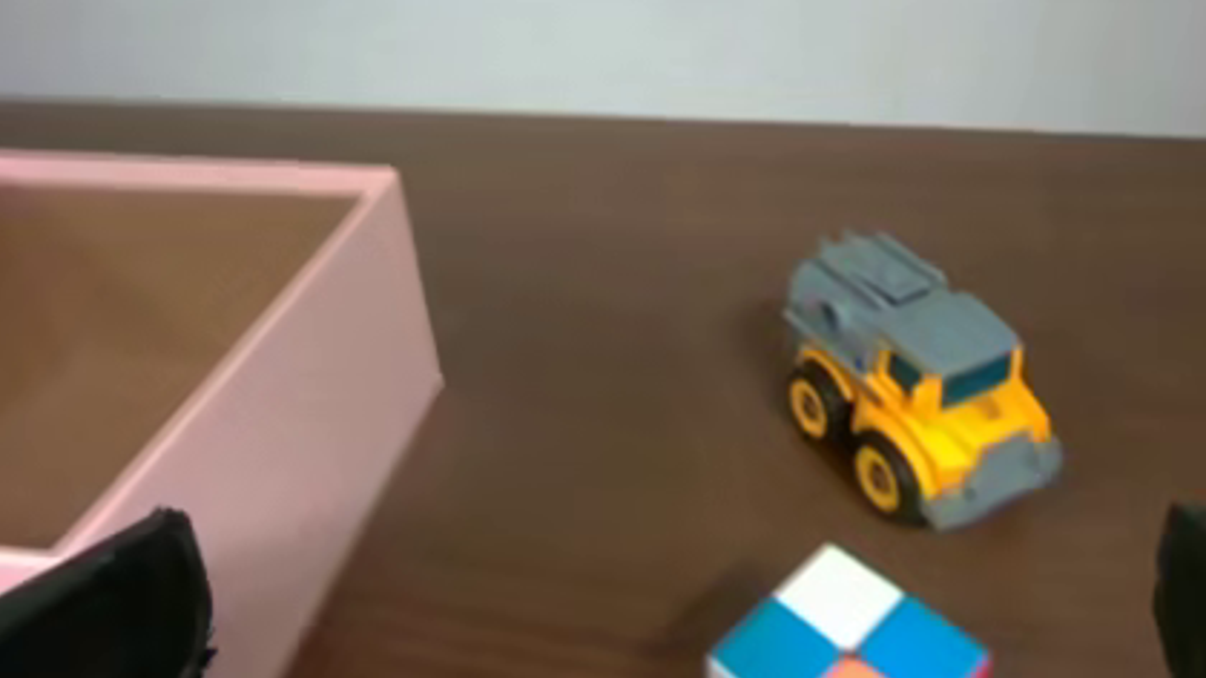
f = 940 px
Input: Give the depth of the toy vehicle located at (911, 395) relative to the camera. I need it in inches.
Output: 12
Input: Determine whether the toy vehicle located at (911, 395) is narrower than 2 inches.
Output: no
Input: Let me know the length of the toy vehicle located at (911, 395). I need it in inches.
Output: 4
